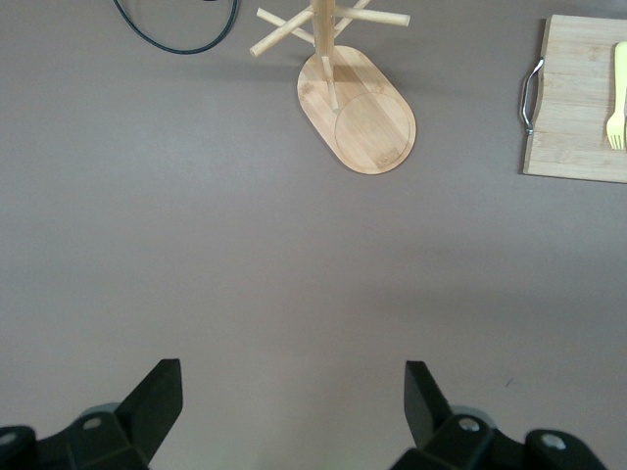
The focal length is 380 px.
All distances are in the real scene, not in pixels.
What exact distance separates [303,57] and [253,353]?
50.5 cm

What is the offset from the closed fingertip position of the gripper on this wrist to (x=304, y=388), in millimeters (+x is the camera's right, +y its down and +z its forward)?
(-12, 203, 508)

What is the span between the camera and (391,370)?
664mm

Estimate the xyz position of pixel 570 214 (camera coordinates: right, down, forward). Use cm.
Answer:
(42.0, -4.0, 62.2)

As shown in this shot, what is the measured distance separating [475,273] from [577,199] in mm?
204

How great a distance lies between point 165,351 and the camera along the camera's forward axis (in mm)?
671

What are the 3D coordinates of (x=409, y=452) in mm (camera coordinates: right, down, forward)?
(21, 49, 86)

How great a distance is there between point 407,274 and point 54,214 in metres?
0.612

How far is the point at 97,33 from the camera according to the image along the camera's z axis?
2.000ft

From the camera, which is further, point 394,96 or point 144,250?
point 144,250

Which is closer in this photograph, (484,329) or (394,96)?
(394,96)

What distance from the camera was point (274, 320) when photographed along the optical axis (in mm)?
659

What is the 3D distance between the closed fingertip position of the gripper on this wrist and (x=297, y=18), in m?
0.344

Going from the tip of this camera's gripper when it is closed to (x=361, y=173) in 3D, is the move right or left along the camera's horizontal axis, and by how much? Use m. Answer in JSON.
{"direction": "right", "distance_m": 0.083}

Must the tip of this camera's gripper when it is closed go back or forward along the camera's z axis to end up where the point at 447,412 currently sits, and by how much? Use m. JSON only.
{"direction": "back", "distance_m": 0.048}

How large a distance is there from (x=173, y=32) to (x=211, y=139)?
17.8 centimetres

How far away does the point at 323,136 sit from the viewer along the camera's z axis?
0.610 metres

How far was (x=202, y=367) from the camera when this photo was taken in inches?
26.51

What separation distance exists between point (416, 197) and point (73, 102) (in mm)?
589

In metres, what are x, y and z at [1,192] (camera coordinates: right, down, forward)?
(-0.540, -0.080, 0.645)

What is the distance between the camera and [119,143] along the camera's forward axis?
2.066 ft

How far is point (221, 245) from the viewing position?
645mm

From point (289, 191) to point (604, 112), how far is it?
1.671 ft

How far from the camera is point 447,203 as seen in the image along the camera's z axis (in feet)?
2.054

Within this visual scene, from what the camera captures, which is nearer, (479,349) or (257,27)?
(257,27)
